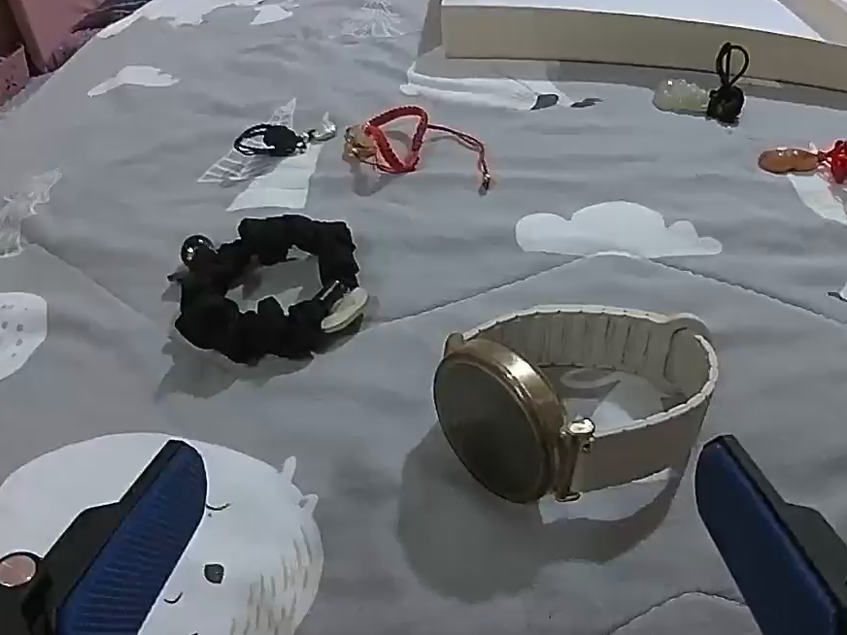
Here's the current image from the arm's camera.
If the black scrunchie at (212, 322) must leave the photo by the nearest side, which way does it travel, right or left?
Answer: Left
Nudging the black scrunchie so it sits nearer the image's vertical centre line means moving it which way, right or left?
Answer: Right
